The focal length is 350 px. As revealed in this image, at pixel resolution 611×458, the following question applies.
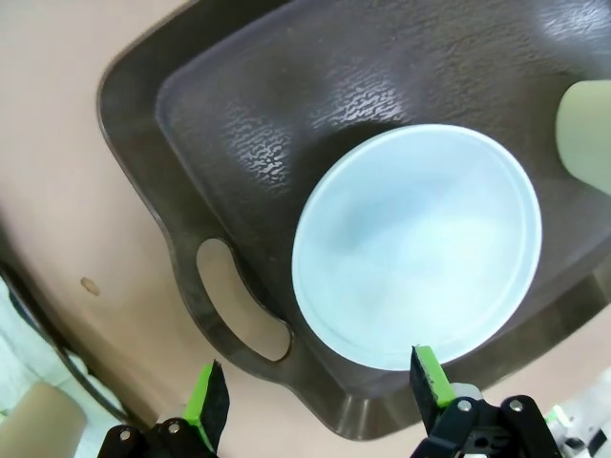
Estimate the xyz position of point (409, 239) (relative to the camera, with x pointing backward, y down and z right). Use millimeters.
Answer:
(-182, 2, 59)

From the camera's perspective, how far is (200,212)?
0.173 meters

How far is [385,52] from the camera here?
153 millimetres

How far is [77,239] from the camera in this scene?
6.67 inches

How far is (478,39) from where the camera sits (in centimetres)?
15.3

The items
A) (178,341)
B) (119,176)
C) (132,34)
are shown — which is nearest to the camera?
(132,34)

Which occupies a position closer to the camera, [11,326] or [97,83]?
[97,83]

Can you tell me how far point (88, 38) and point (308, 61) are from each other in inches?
4.41

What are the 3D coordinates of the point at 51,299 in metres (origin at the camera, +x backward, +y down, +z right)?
(-0.181, 0.041, -0.162)

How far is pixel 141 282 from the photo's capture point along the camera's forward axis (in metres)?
0.185

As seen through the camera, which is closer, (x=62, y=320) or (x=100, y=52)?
(x=100, y=52)

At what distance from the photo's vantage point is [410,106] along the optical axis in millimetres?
164

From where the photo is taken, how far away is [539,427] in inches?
2.94

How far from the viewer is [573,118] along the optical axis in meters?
0.159

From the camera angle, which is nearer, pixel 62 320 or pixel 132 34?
pixel 132 34

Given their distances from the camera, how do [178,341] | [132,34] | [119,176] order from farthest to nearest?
[178,341]
[119,176]
[132,34]

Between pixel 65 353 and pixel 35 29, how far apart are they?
8.16 inches

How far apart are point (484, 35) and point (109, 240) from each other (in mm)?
240

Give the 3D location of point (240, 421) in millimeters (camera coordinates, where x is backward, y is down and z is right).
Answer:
(-241, 144, -48)

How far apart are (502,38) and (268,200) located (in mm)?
166

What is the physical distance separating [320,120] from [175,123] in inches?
2.79

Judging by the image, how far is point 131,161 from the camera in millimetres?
152

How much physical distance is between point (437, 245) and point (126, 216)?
171 mm
